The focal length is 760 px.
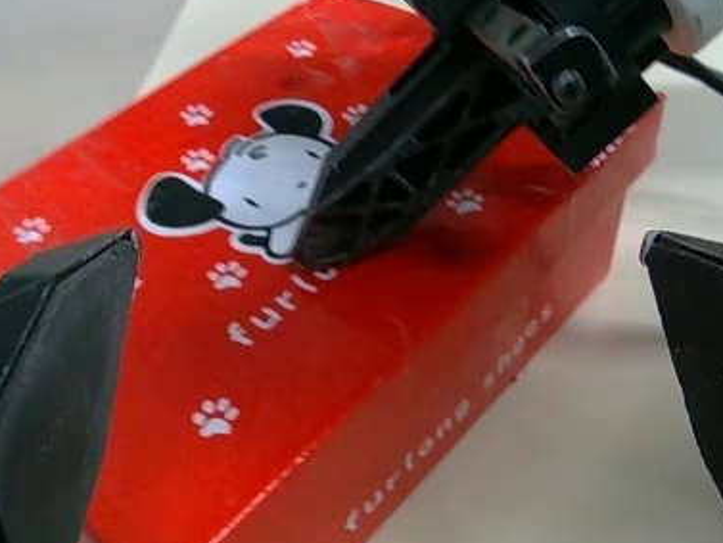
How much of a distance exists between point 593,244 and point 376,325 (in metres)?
0.095

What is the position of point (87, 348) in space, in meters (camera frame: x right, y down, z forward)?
(-0.030, 0.008, 0.082)

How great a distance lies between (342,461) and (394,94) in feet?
0.280

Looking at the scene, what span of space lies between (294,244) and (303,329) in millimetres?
25

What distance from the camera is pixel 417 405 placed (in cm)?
18.9

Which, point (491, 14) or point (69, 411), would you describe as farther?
point (491, 14)

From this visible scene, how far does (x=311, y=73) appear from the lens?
0.813ft

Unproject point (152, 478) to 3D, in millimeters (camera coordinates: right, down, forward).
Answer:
(-43, 42, 155)

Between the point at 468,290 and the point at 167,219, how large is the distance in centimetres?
8.4

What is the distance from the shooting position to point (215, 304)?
0.185 m

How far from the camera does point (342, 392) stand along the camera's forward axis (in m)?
0.167

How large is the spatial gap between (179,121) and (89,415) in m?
0.167

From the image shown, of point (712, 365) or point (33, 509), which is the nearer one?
point (33, 509)

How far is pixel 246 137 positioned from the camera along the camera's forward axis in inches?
8.97

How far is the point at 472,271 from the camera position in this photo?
18.7 centimetres

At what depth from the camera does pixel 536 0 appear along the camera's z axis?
0.150 m

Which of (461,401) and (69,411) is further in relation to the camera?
(461,401)

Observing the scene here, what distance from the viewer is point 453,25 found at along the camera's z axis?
159mm

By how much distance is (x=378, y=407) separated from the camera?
0.568 feet

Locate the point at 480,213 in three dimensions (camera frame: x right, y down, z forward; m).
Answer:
(0.031, -0.015, 0.199)

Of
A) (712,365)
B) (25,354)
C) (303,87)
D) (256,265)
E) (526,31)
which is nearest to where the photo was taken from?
(25,354)

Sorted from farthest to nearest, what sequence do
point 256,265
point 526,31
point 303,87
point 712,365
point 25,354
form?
point 303,87 → point 256,265 → point 526,31 → point 712,365 → point 25,354
